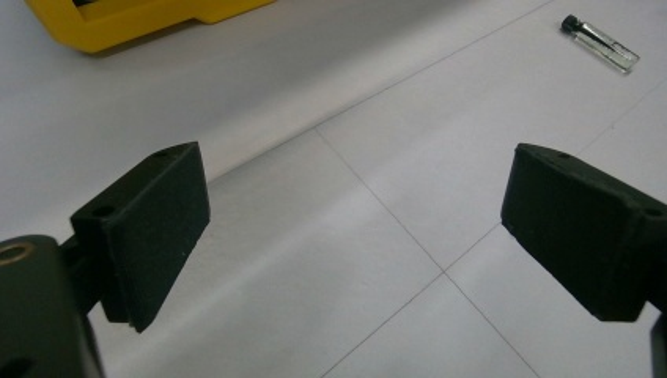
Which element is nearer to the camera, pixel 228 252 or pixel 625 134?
pixel 228 252

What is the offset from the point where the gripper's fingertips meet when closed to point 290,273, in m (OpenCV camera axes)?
(-0.022, 0.038, 0.028)

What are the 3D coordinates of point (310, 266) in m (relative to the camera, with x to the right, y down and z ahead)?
(-0.009, 0.031, 0.137)

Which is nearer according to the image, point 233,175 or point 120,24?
point 233,175

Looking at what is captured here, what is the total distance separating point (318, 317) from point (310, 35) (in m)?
0.167

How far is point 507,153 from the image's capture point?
0.175 meters

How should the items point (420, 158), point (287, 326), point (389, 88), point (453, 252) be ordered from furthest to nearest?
point (389, 88)
point (420, 158)
point (453, 252)
point (287, 326)

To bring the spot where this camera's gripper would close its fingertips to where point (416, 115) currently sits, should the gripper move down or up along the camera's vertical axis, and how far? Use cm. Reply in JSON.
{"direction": "up", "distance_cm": 3.5}

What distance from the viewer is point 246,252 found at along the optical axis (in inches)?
5.44

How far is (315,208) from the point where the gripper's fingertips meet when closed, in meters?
0.046

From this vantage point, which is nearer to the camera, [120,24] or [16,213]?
[16,213]

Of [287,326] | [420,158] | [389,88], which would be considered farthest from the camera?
[389,88]

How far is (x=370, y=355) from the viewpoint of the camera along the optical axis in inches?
4.83

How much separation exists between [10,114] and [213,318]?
14.7cm

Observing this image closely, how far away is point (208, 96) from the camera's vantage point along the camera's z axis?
18.1 centimetres

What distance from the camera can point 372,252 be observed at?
0.143 m

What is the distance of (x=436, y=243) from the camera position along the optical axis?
147 mm

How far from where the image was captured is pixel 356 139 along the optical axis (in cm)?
17.2

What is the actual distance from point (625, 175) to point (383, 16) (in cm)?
16.8

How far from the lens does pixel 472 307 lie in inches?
5.30

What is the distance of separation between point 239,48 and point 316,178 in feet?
0.336

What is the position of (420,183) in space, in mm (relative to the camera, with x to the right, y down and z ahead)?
(41, -3, 161)

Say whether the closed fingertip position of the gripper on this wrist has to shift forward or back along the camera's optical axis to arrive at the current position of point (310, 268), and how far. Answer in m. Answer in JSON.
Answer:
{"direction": "forward", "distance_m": 0.029}

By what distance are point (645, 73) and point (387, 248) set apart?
0.705ft

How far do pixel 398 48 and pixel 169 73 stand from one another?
0.135 metres

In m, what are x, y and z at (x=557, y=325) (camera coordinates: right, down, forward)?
(0.088, 0.054, 0.134)

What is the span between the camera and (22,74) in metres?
0.179
